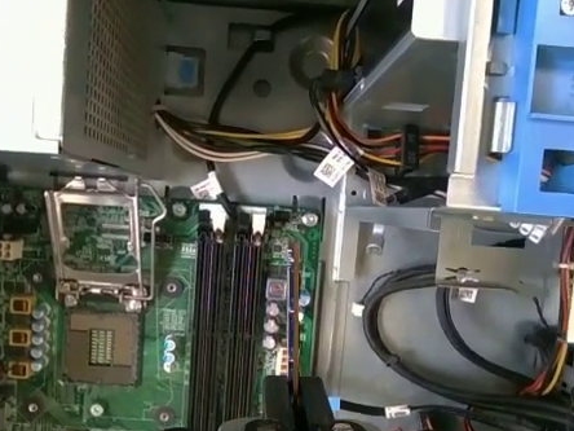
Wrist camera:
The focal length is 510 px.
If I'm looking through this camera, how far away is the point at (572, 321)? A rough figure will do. 14 cm.
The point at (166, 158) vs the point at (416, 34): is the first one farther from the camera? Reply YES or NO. YES.
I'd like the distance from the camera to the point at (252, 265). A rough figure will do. 28 cm.
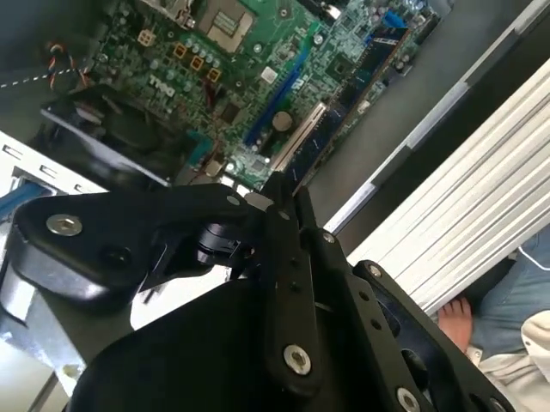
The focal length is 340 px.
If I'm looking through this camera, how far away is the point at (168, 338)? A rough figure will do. 6 cm.
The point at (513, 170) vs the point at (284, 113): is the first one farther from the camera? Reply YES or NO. YES.
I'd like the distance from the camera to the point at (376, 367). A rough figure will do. 7 cm.
